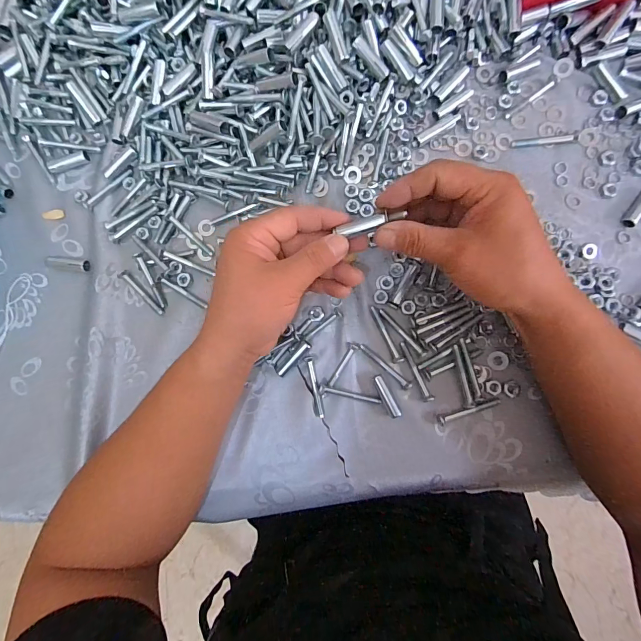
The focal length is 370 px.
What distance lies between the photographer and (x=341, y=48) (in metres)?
0.323

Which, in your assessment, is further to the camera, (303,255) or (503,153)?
(503,153)

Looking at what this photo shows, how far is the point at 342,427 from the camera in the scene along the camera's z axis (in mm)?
335

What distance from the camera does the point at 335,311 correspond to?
0.341m

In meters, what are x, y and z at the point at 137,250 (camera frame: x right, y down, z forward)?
(-0.173, -0.066, 0.355)

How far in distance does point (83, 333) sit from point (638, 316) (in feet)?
1.643

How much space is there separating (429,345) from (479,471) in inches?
4.67

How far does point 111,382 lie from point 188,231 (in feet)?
0.522

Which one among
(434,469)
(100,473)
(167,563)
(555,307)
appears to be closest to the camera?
(555,307)

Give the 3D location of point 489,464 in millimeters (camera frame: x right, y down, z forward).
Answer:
(147, 126, 327)

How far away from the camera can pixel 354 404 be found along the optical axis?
336 millimetres

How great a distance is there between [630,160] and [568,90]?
0.085 metres

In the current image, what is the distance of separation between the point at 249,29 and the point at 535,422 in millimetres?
445

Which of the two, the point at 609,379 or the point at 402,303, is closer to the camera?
the point at 609,379

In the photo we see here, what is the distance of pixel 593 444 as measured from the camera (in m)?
0.285

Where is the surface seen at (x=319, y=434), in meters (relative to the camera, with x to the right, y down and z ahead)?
(-0.001, 0.102, 0.335)

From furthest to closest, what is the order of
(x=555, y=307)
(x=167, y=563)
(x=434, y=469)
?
(x=167, y=563), (x=434, y=469), (x=555, y=307)

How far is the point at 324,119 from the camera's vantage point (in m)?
0.335

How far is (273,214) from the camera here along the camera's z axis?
0.268m

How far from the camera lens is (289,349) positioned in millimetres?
343

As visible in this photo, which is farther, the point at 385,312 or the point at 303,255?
the point at 385,312

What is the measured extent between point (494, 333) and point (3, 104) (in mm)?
534

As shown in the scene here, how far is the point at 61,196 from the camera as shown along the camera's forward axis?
0.375m
